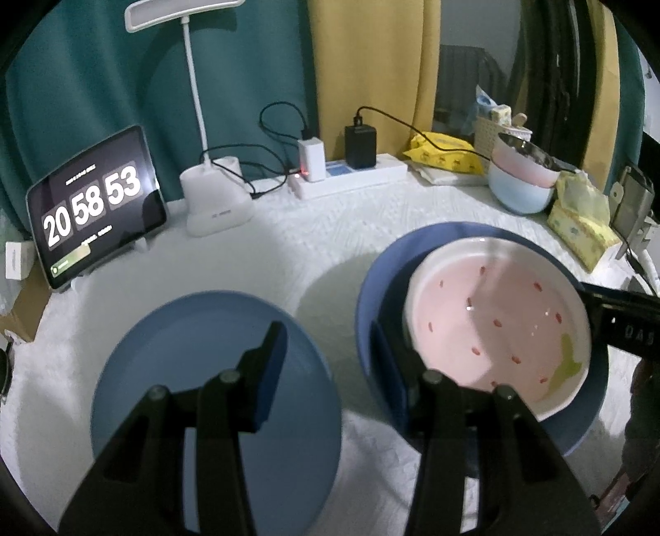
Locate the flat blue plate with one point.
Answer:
(206, 371)

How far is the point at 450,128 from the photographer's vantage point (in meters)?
0.69

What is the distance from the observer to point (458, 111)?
26.95 inches

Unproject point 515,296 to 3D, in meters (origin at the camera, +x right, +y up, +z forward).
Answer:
(0.135, -0.021, 0.145)

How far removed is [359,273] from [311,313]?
2.59 inches

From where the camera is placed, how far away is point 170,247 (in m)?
0.30

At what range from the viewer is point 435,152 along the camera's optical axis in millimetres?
361

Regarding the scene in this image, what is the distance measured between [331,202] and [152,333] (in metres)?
0.28

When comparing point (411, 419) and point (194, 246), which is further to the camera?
point (194, 246)

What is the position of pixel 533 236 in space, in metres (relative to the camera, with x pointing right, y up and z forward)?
(0.298, 0.045, 0.277)

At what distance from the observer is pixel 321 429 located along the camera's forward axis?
12.3 centimetres

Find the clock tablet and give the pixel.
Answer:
[95,202]

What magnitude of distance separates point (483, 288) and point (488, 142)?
0.40m

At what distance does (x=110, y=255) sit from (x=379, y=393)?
39.4 centimetres

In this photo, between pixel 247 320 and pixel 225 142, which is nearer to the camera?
pixel 247 320

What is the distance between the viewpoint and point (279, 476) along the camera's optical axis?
0.11 meters

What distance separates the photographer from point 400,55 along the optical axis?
28.4cm

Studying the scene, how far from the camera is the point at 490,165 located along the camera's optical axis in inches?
12.41

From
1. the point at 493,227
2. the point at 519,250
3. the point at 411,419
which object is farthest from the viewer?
the point at 493,227
